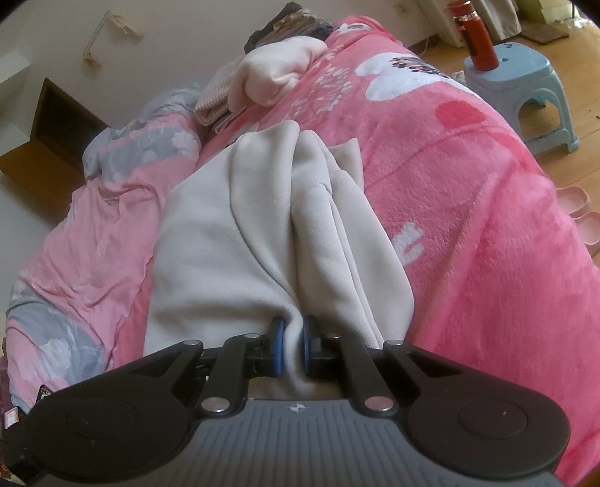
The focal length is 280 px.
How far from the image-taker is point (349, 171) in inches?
8.26

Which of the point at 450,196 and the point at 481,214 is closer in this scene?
the point at 481,214

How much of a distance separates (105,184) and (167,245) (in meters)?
0.69

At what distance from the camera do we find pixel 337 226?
0.524ft

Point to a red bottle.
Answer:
(476, 38)

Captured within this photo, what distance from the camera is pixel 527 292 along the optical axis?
3.72 inches

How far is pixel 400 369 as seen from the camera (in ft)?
0.24

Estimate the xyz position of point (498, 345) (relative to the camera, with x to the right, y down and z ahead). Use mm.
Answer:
(86, 37, 94)

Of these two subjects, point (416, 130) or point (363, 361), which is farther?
point (416, 130)

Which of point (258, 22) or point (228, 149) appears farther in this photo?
point (258, 22)

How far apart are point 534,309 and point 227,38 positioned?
1.91 metres

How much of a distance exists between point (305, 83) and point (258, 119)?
0.16m

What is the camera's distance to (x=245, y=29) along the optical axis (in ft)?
4.09

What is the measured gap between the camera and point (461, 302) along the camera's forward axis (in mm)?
115

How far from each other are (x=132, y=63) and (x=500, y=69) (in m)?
2.11

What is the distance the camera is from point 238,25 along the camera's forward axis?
1.22 meters

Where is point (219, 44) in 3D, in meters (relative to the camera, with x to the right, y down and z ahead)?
(-0.490, -1.340, 1.323)

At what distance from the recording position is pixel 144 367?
6.7cm
